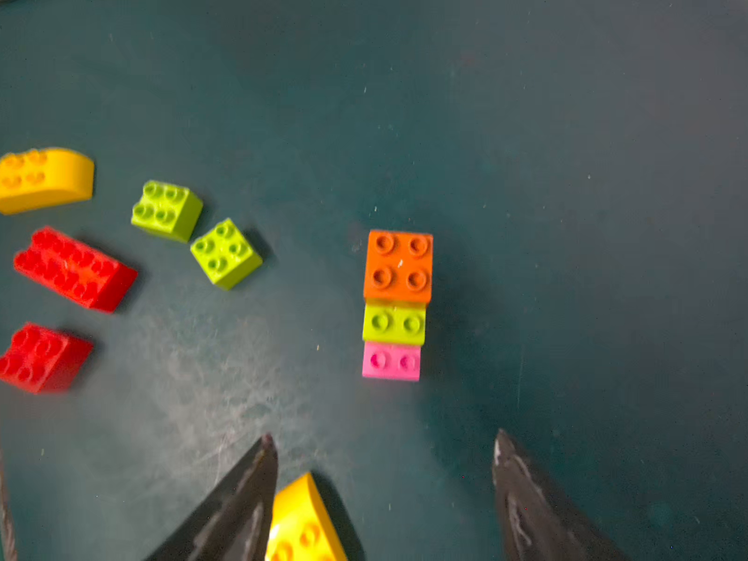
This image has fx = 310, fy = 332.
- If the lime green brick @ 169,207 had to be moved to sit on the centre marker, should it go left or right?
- right
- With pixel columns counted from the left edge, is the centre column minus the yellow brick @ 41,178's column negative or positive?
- positive
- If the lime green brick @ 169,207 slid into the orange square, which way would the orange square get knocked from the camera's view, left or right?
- right
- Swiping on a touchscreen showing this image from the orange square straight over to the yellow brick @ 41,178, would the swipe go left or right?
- left
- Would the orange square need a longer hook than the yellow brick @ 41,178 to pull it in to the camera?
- no
